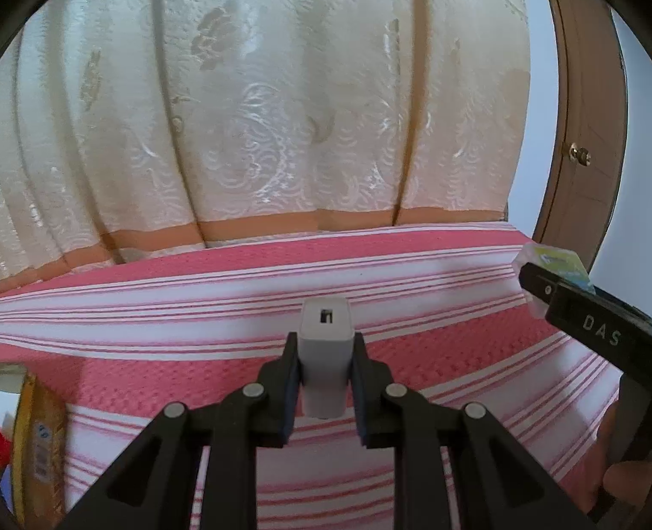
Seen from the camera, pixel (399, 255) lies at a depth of 30 cm.
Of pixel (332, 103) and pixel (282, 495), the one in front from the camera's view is pixel (282, 495).
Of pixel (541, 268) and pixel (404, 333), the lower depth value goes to pixel (541, 268).
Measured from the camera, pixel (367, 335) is 20 cm away.
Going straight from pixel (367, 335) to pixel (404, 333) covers 3 cm.
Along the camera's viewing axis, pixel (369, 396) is 8 cm out.
